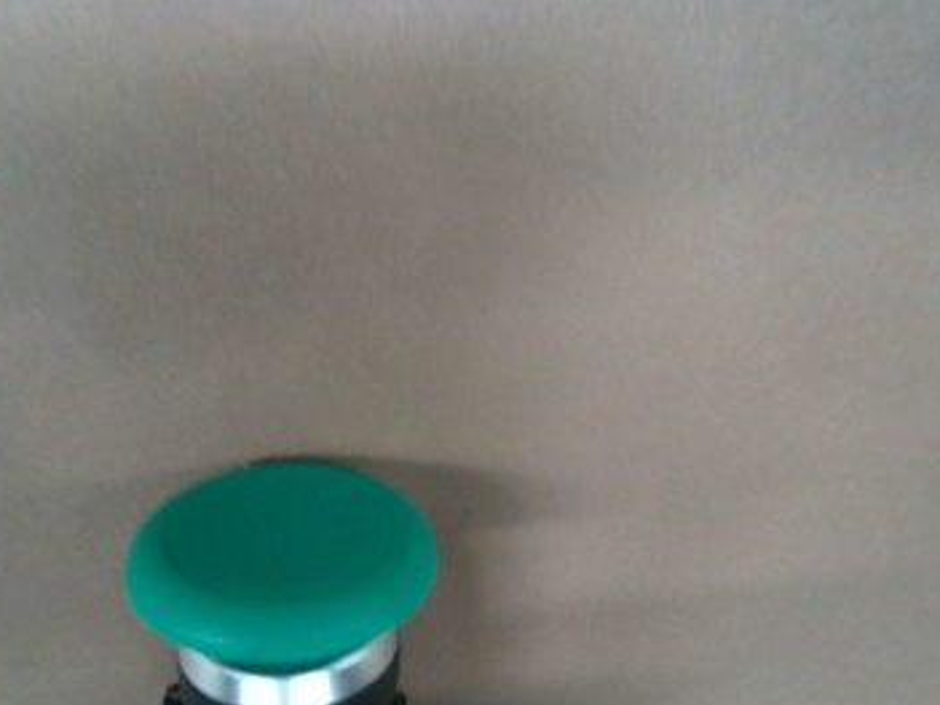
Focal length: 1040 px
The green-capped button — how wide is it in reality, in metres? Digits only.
0.038

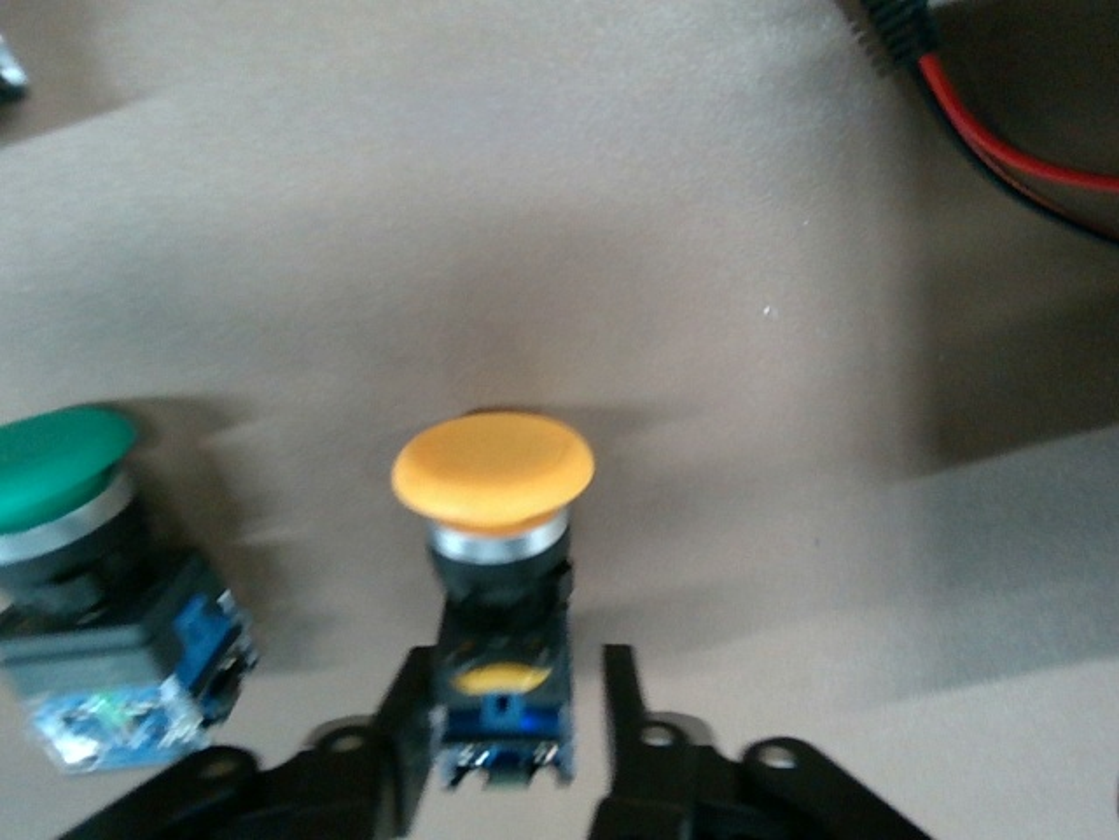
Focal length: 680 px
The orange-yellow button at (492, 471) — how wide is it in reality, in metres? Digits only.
0.038

